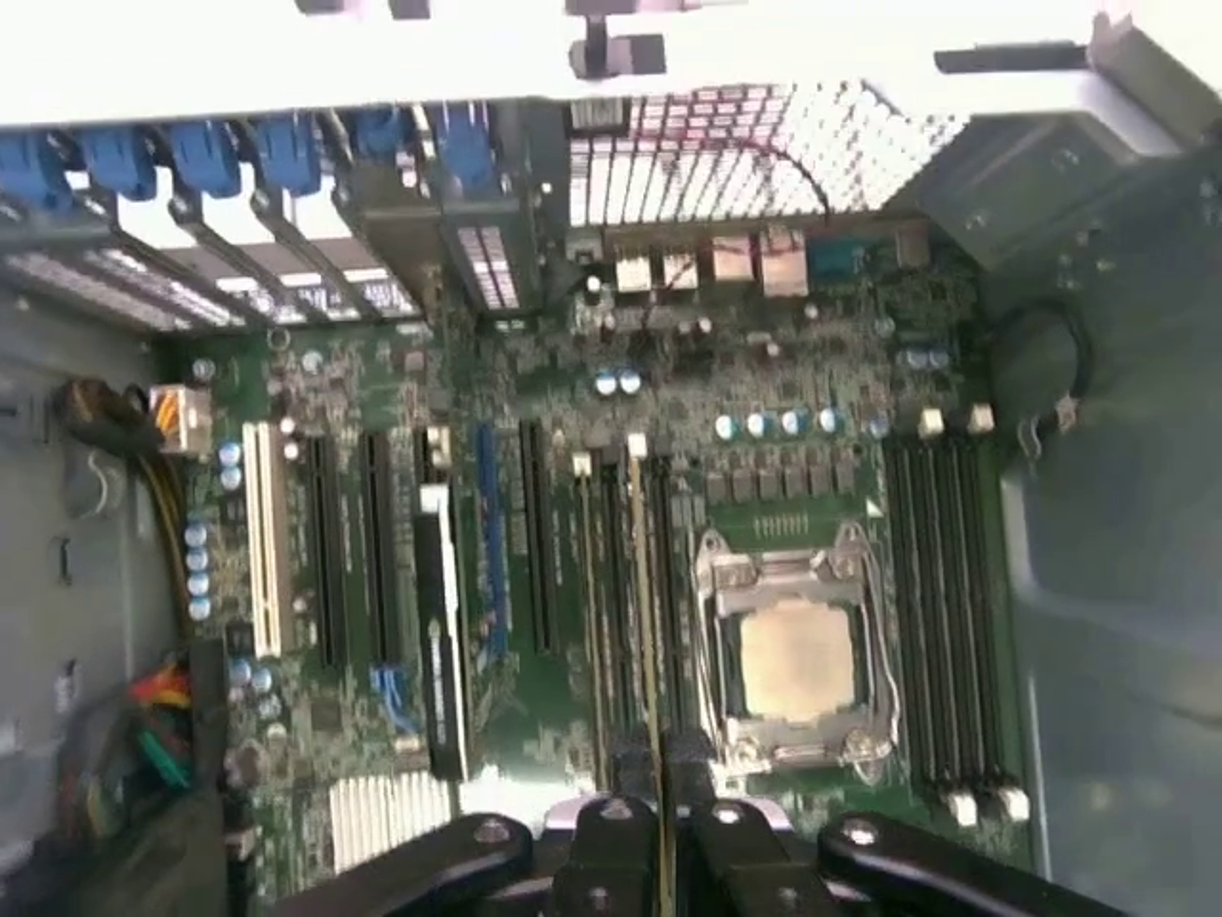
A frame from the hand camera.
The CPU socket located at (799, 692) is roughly 74 millimetres across.
